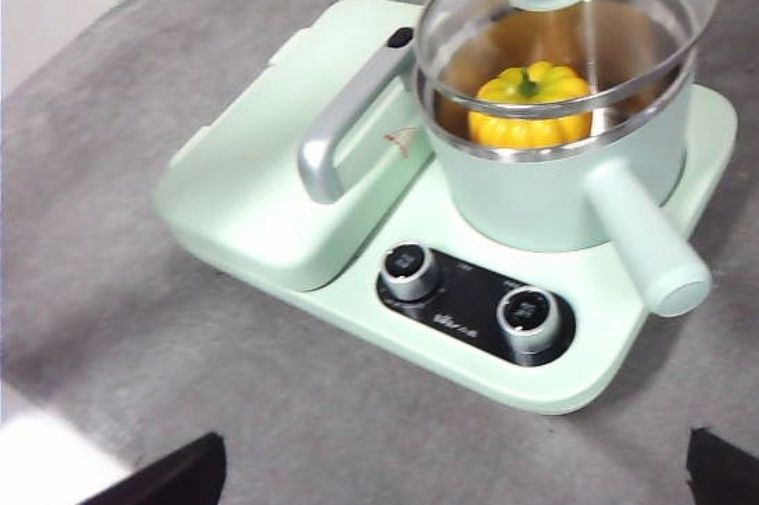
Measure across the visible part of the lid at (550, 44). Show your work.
Physical span ≈ 15.5 cm
Opposite edges: (416, 44), (694, 44)
Apparent span = 694 − 416 = 278 px
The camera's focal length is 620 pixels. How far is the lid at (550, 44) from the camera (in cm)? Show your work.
Distance from the camera = focal length × physical span ÷ apparent span = 620 × 15.5 ÷ 278 = 34.6 cm
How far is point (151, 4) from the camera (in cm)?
81.2
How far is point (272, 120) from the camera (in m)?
0.463
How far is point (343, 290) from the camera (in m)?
0.403
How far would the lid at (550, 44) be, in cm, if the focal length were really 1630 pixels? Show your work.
Distance from the camera = focal length × physical span ÷ apparent span = 1630 × 15.5 ÷ 278 = 90.9 cm
